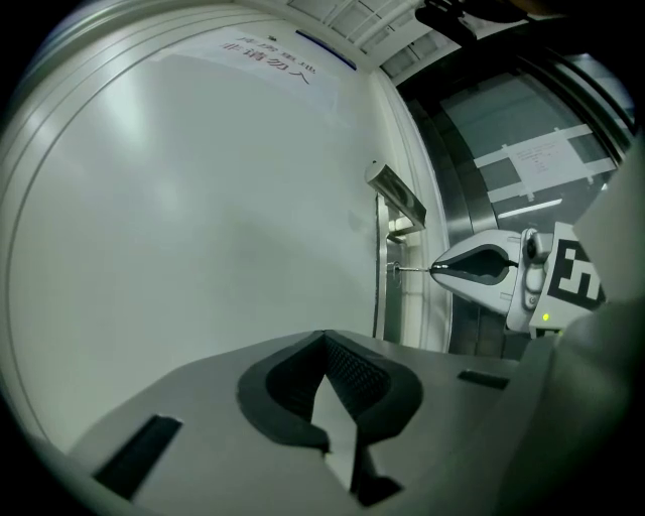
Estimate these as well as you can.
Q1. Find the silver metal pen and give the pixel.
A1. not in view

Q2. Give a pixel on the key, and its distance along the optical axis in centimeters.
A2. column 409, row 269, 21.3cm

